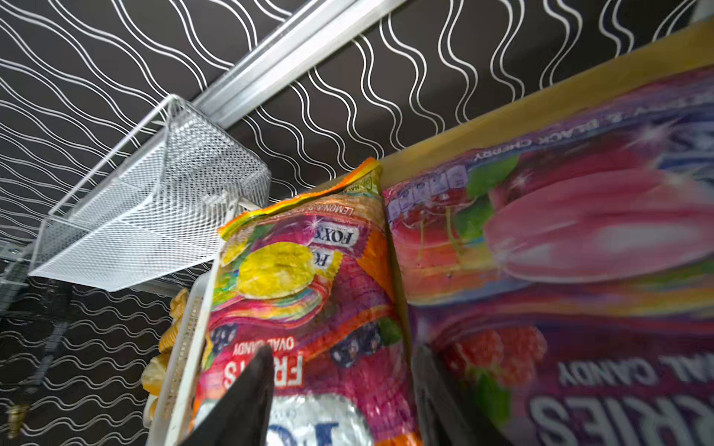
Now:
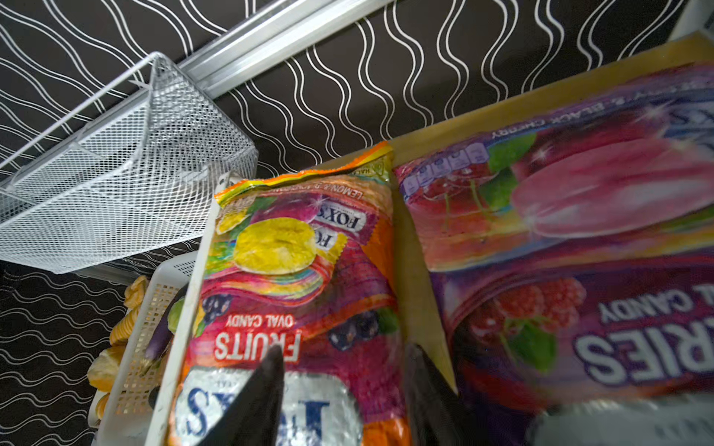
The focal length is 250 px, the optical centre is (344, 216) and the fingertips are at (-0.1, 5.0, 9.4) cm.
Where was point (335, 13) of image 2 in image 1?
[330, 36]
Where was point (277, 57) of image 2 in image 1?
[282, 82]
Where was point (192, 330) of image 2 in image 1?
[201, 364]
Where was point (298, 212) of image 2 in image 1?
[296, 235]
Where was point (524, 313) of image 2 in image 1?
[483, 361]
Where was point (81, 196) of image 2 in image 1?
[116, 228]
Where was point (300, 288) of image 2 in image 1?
[300, 308]
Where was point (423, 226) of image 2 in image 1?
[401, 254]
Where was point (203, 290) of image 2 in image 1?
[210, 322]
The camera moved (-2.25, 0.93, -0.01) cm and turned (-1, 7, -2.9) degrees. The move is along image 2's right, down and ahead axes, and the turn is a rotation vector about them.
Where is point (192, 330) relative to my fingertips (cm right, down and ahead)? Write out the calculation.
In image 1: (201, 364)
Lens distortion: small
With the camera's turn undone = (201, 364) rotated by (1, -7, 2.9) degrees = (151, 362)
Disparity in x = 151 - 192 = -41 px
Pixels from centre = 151 - 344 = -193 px
Depth = (focal length * move right - pixels from centre * move ahead) / disparity = (250 * (-2.25) - (-193) * (-0.01)) / (-41) = (-562.5 - 1.93) / (-41) = -564.43 / (-41) = 13.8 cm
Right of the camera: about -8.4 cm
Down from the camera: about 5.9 cm
Offset = (right, down, depth) - fingertips = (-8.4, 5.9, 13.8) - (-0.1, 5.0, 9.4) = (-8.3, 0.9, 4.4) cm
Would closing now pinch that exact spot? no
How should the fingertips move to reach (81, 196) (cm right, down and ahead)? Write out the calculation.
In image 1: (116, 228)
Lens distortion: small
With the camera's turn undone = (116, 228) rotated by (1, -7, 2.9) degrees = (53, 211)
Disparity in x = 53 - 81 = -28 px
Pixels from centre = 53 - 344 = -291 px
Depth = (focal length * move right - pixels from centre * move ahead) / disparity = (250 * (-2.25) - (-291) * (-0.01)) / (-28) = (-562.5 - 2.91) / (-28) = -565.41 / (-28) = 20.2 cm
Right of the camera = (x - centre x) * depth / focal length = (81 - 344) * 20.2 / 250 = -21.3 cm
Down from the camera = (y - centre y) * depth / focal length = (196 - 216) * 20.2 / 250 = -1.6 cm
Offset = (right, down, depth) - fingertips = (-21.3, -1.6, 20.2) - (-0.1, 5.0, 9.4) = (-21.2, -6.6, 10.8) cm
Would closing now pinch that exact spot? no
